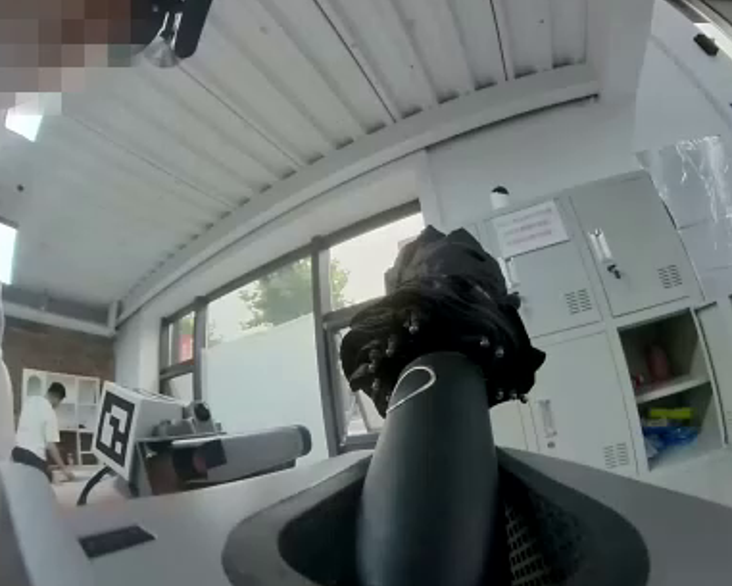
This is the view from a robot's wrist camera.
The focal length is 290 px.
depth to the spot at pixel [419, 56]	131.7 centimeters
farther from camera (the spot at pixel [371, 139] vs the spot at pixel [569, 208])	the spot at pixel [371, 139]
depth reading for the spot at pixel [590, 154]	114.3 centimeters
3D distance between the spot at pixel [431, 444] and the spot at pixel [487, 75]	196.9 centimeters
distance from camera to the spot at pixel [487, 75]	138.1 centimeters
